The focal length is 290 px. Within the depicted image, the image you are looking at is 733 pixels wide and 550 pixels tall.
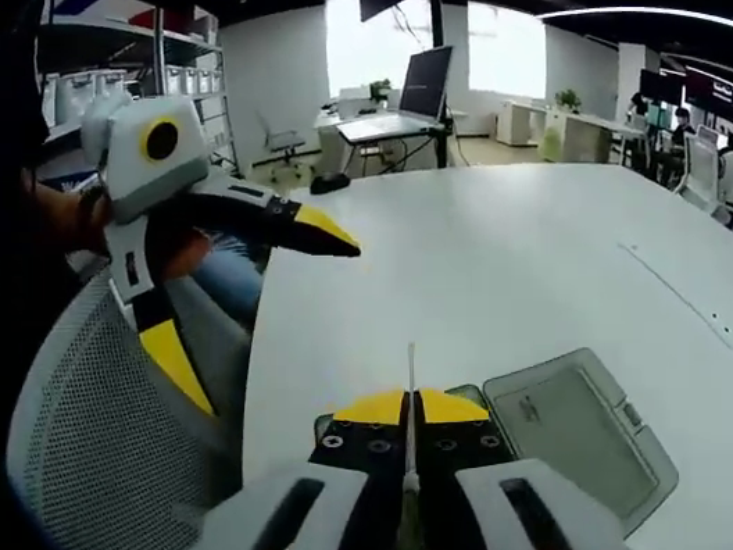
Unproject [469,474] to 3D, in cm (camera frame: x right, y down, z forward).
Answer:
(2.3, 4.9, 5.5)

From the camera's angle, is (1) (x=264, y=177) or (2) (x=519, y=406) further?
(1) (x=264, y=177)

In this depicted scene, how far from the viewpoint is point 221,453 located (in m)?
0.209

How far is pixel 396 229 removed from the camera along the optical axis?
1.580 ft

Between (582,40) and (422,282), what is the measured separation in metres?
6.570

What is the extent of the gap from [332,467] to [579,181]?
880mm

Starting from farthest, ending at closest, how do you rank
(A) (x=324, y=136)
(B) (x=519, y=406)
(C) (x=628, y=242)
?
(A) (x=324, y=136)
(C) (x=628, y=242)
(B) (x=519, y=406)

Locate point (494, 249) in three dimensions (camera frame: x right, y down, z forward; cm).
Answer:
(19.0, -3.7, 40.4)

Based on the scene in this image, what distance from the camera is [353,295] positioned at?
35.9cm

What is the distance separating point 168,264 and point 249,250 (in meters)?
0.895

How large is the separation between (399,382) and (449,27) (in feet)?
17.056

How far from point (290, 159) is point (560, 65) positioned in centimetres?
514.6

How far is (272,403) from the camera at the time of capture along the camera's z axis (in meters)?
0.244

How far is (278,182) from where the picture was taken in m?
3.417

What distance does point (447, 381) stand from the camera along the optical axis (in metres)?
0.244

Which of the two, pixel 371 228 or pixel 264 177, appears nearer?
pixel 371 228

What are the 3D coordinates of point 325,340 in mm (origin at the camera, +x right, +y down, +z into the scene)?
(-44, 70, 303)

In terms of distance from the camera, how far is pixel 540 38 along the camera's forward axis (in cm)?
320.1

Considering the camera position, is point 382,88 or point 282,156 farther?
point 282,156

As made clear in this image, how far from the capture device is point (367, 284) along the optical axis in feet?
1.231

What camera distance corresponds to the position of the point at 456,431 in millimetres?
78

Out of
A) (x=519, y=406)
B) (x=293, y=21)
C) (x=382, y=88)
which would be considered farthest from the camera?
(x=293, y=21)

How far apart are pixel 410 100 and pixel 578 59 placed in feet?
18.716
